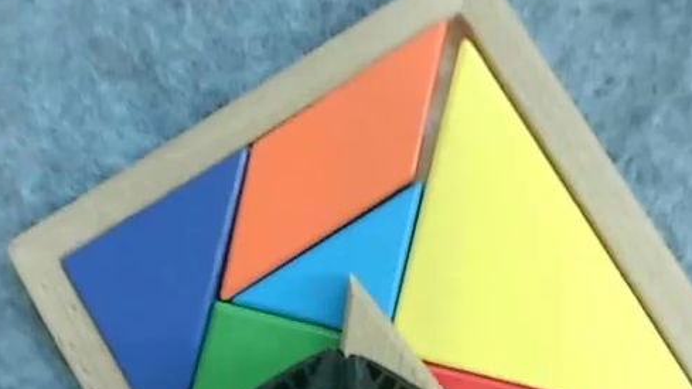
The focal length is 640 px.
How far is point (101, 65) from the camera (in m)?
0.147
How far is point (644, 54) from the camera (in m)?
0.141
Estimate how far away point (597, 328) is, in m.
0.129
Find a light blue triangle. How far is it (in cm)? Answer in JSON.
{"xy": [309, 287], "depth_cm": 13.2}
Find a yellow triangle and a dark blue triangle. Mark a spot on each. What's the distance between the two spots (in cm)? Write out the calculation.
Yellow triangle: pixel (517, 297), depth ≈ 13.0 cm
Dark blue triangle: pixel (146, 277), depth ≈ 13.5 cm
Gap across the image ≈ 7.8 cm
Depth gap = 13.5 - 13.0 = 0.5 cm
Distance = sqrt(gap across the image^2 + depth gap^2) = sqrt(7.8^2 + 0.5^2) = 7.8 cm
